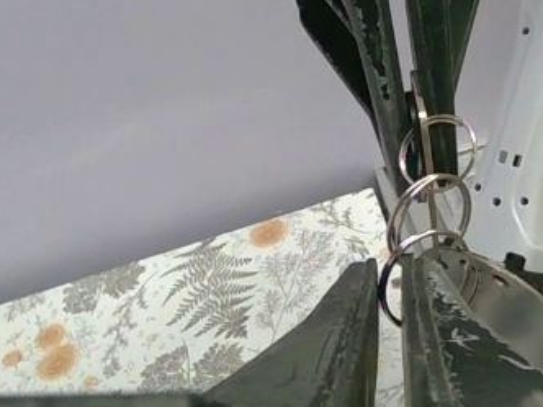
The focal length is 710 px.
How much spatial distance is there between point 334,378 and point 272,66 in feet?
2.08

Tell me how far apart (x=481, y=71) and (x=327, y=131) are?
0.18 meters

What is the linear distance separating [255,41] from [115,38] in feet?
0.41

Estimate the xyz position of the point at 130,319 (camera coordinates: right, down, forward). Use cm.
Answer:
(-13.5, 11.4, 73.5)

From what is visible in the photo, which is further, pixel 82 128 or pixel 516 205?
pixel 82 128

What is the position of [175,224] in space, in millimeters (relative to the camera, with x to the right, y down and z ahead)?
(-100, 23, 803)

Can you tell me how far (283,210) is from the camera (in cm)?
80.7

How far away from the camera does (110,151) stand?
740 mm

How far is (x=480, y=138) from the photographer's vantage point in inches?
30.67

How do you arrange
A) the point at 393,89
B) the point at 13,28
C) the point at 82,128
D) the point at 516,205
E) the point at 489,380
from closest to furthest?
the point at 489,380 → the point at 393,89 → the point at 516,205 → the point at 13,28 → the point at 82,128

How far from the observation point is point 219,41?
0.68 metres

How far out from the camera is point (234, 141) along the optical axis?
0.75 metres

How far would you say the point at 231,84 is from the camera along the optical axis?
0.71m

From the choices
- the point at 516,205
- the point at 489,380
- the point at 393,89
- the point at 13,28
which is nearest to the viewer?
the point at 489,380

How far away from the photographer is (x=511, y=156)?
0.43 metres

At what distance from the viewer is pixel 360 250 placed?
705 millimetres

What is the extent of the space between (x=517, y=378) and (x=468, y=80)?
2.311 ft

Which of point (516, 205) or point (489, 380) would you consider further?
point (516, 205)

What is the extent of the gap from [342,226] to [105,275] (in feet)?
0.86

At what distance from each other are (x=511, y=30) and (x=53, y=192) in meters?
0.50

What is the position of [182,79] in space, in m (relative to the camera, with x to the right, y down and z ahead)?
(-0.081, -0.120, 0.699)

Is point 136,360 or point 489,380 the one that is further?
point 136,360

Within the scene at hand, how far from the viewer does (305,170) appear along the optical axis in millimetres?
779
